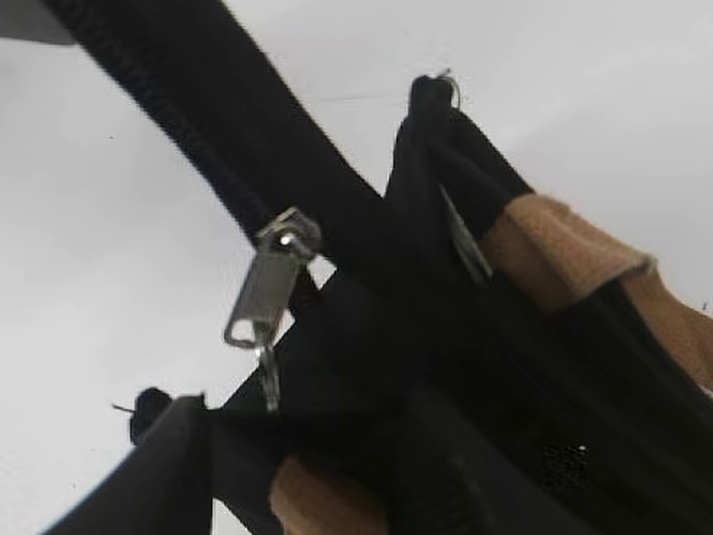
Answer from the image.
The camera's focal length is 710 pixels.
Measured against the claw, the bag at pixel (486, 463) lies right.
